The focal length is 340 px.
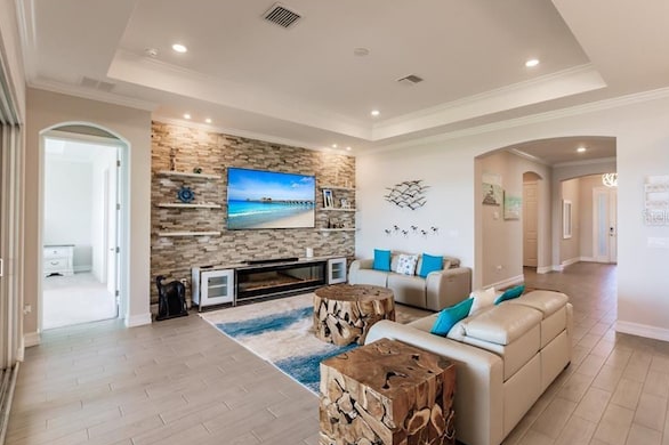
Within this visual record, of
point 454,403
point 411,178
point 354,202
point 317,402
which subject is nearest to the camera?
point 454,403

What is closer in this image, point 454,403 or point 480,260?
point 454,403

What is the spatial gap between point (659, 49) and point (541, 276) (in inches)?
254

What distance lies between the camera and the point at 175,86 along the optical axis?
411cm

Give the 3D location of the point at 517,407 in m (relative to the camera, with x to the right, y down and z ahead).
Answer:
(1.22, 1.23, 2.26)

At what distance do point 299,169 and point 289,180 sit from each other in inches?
15.2

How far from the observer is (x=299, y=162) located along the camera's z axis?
670cm

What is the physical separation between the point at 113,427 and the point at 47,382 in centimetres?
115

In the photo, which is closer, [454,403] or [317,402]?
[454,403]

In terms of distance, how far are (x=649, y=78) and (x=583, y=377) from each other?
10.4ft

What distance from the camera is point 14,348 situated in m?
3.39

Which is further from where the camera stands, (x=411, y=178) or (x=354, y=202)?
(x=354, y=202)

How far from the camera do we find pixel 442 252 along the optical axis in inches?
239

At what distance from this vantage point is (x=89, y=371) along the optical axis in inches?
128

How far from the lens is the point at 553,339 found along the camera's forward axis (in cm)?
280

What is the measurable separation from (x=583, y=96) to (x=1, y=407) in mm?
6351

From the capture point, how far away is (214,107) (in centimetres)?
462

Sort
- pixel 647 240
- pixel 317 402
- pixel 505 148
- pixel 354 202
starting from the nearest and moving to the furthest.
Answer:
pixel 317 402, pixel 647 240, pixel 505 148, pixel 354 202

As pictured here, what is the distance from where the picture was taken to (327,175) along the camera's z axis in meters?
7.19

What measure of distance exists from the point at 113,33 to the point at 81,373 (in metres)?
3.00

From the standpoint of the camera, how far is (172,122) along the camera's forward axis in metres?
5.17

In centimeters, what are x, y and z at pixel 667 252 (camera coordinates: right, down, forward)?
(388, 35, 388)

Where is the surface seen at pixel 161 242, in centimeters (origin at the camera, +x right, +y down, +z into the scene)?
(-253, 29, 510)
